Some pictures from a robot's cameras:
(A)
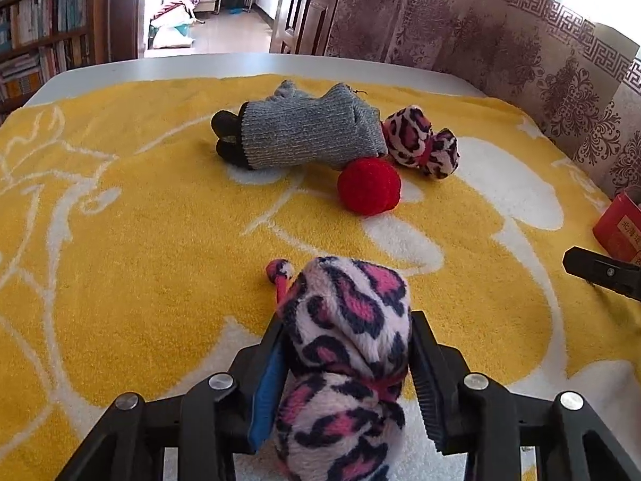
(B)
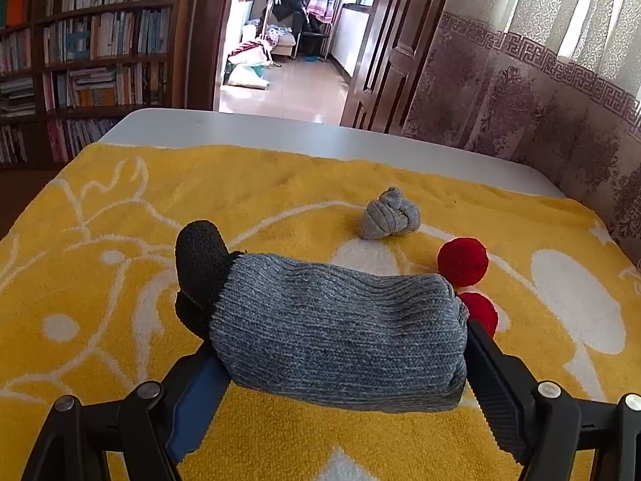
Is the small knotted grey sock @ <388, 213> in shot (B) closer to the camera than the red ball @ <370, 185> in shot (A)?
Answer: no
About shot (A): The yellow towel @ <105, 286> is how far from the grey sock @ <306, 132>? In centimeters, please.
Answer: 14.4
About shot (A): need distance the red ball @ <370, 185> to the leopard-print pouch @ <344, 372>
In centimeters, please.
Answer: 12.7
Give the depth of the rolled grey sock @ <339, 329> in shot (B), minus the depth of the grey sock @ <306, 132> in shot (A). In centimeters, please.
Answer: -10.2
